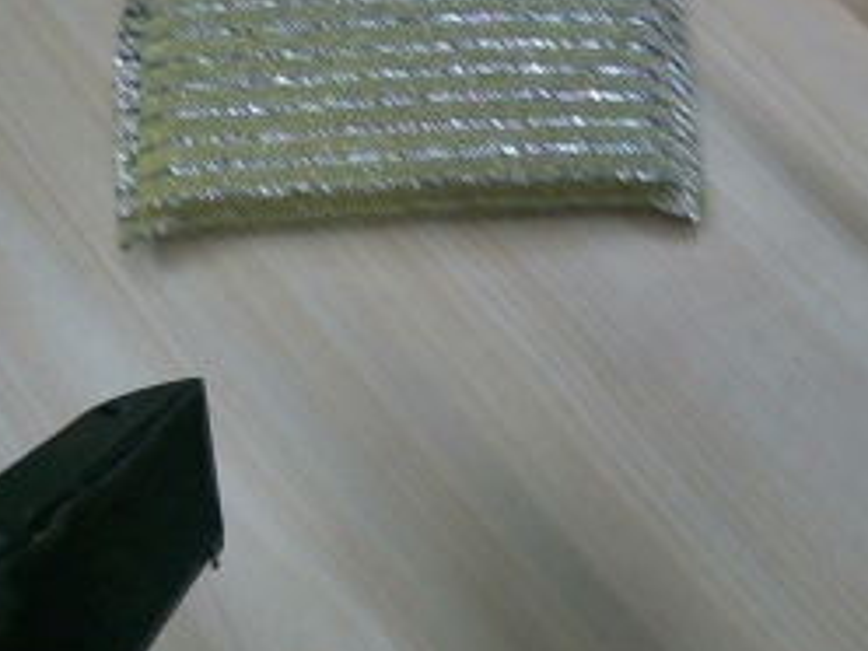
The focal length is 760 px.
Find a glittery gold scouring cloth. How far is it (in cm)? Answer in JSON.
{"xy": [372, 78], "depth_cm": 18.3}
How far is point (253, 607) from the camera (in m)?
0.15
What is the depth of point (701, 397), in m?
0.16
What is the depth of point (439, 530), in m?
0.15
